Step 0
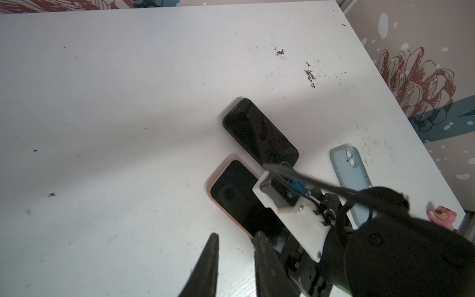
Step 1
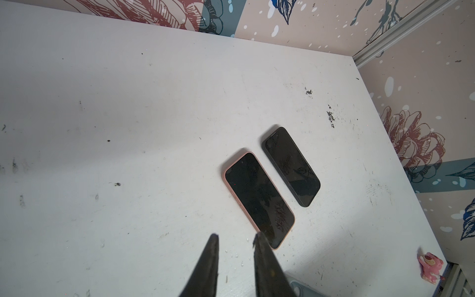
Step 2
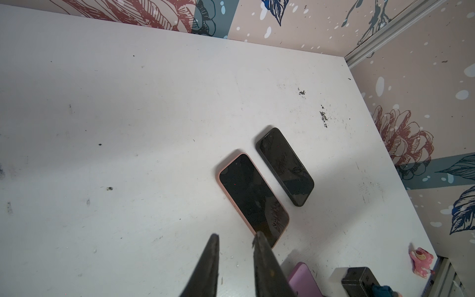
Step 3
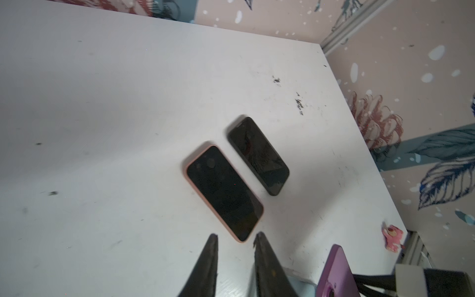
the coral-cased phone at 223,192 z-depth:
27.3cm
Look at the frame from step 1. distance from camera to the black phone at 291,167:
33.8cm
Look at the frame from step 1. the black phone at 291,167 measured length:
14.9cm
